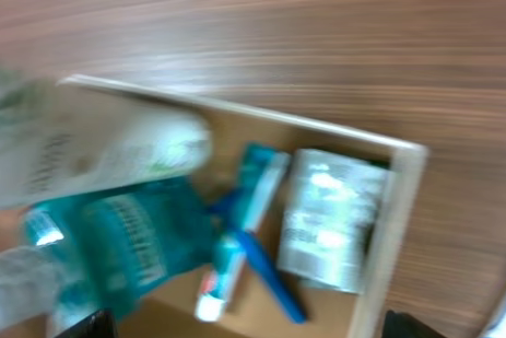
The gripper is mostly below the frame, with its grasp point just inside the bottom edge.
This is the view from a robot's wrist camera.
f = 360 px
the white bottle at (x=69, y=140) sideways distance from gripper (centimeters)	left by 8.0
fingertips to the white bottle at (x=69, y=140) along approach axis (centimeters)	7.2
EE-frame vertical error the white bottle at (x=69, y=140) (centimeters)	up by 3.1
